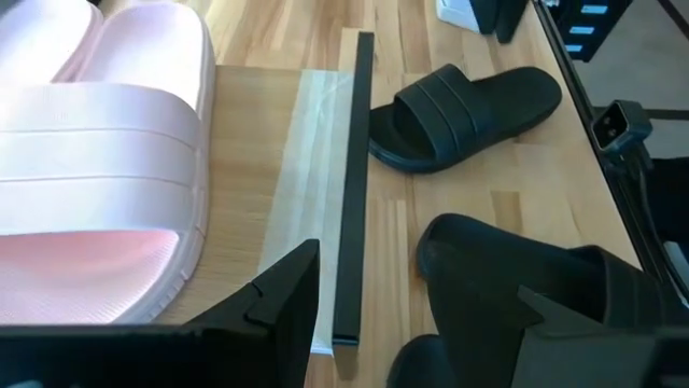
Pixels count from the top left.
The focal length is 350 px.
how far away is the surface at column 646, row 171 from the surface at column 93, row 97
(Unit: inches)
~18.8in
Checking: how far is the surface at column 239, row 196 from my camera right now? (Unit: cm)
~20.5cm
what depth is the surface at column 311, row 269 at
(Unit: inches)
~3.3in
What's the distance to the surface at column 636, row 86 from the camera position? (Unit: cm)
~170.3cm
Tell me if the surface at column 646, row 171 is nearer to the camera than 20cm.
No
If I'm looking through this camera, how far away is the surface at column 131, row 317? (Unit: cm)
~15.4cm
